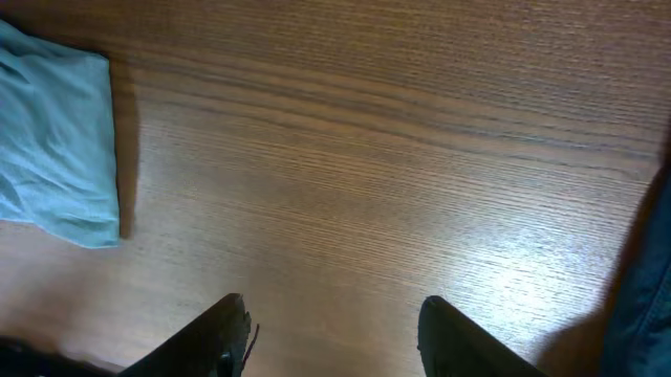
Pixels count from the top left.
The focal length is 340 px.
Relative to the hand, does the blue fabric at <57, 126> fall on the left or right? left
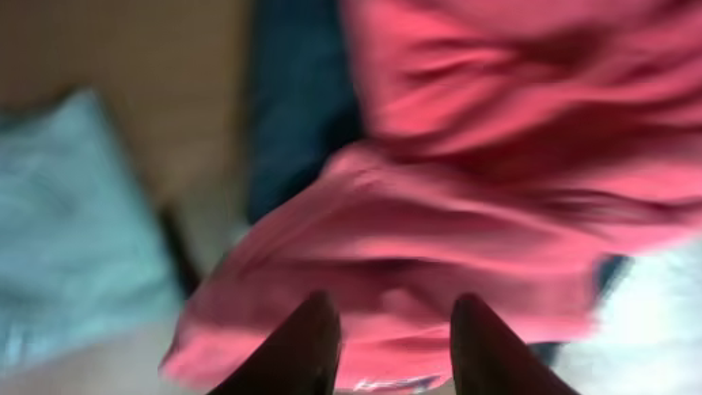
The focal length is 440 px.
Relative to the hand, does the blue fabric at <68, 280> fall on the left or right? left
